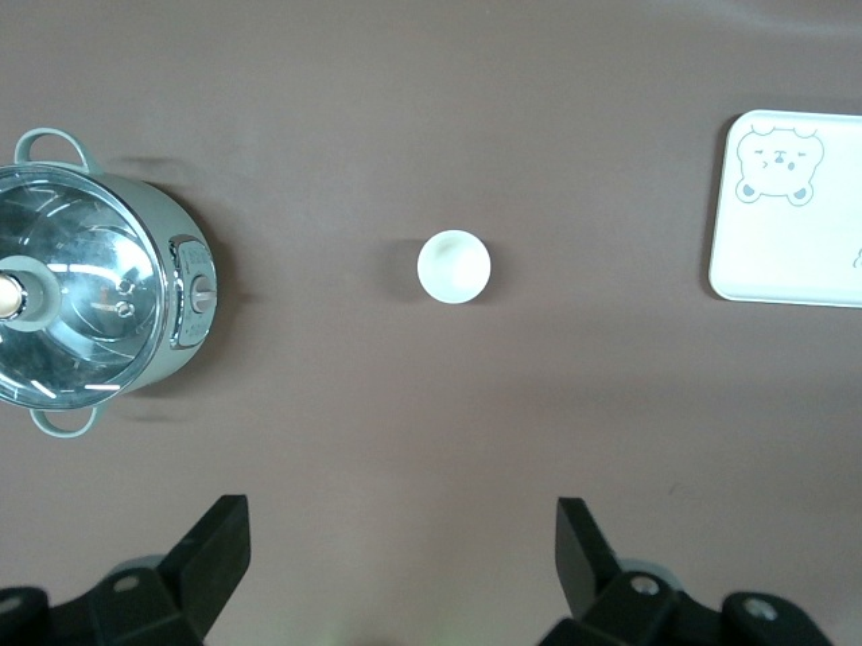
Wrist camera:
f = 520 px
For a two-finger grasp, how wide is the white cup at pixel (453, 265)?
80mm
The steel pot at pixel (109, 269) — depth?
572mm
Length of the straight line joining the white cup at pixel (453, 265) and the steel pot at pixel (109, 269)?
381mm
